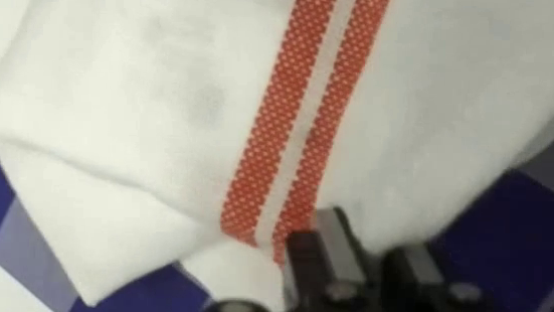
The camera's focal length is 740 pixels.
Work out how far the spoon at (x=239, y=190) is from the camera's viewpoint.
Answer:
Not visible.
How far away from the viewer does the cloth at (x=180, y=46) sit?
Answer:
17 centimeters.
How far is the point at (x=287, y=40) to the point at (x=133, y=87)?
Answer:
4 centimeters.
